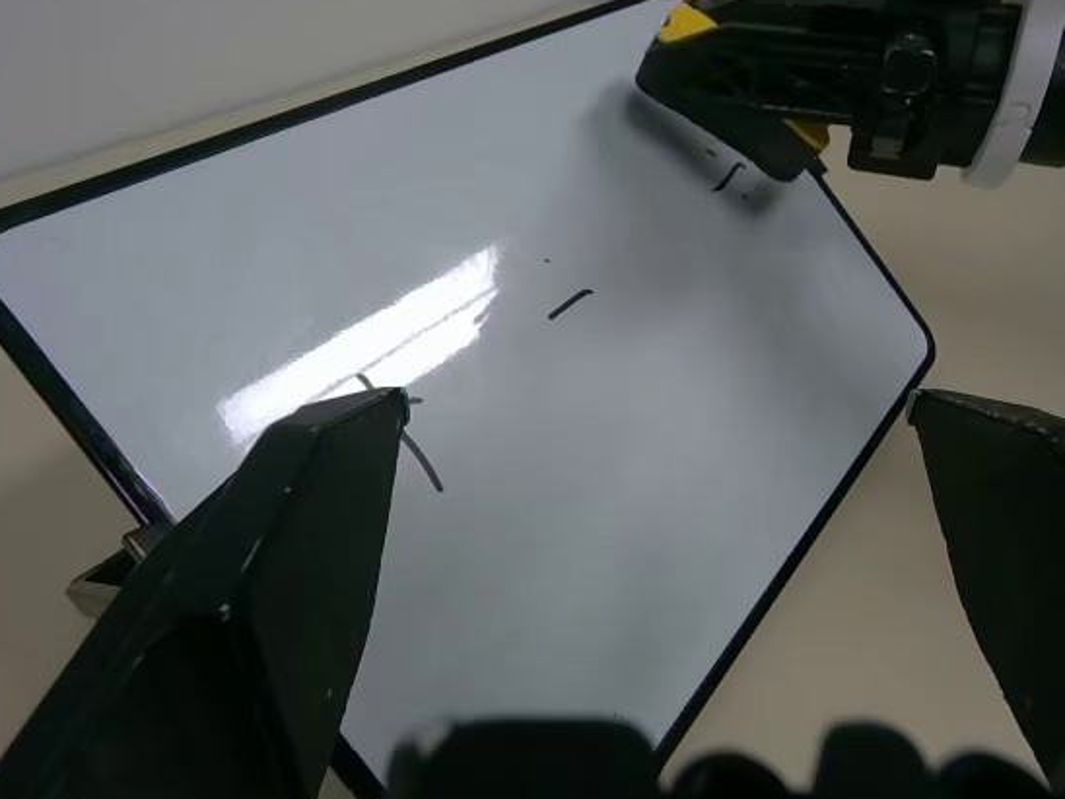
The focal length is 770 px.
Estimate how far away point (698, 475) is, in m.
0.24
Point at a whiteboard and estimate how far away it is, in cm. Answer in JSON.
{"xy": [644, 448], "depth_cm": 23.0}
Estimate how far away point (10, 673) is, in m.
0.22
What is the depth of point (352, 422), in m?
0.08
